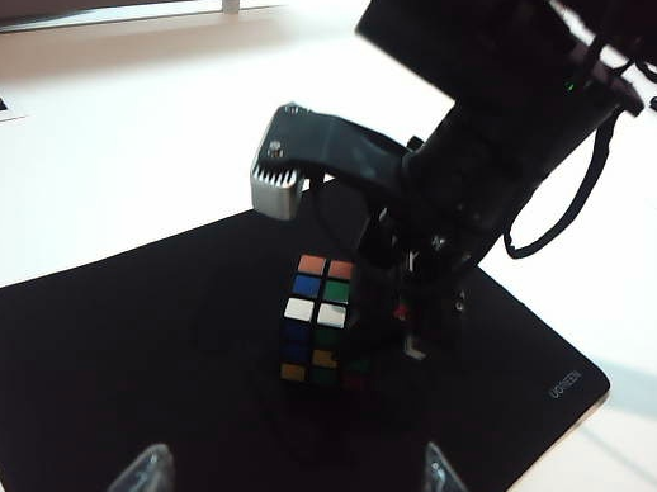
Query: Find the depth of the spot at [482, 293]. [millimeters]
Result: Around 469 millimeters.
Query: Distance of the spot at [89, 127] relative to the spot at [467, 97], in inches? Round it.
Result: Looks like 16 inches.
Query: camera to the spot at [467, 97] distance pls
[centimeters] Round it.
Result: Roughly 24 centimeters from the viewpoint.
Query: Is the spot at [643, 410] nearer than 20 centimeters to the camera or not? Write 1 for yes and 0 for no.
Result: 0
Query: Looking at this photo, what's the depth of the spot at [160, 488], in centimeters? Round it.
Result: Roughly 9 centimeters.
